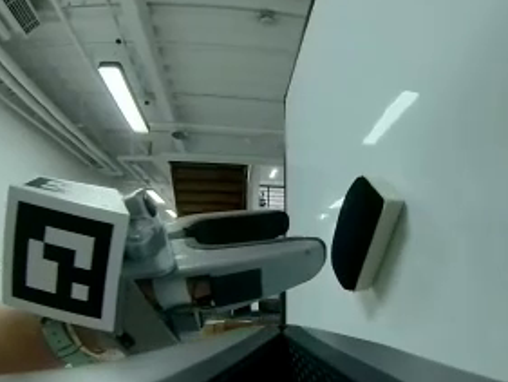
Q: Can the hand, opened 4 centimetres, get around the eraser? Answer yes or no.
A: No
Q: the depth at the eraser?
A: The depth is 23.5 centimetres.
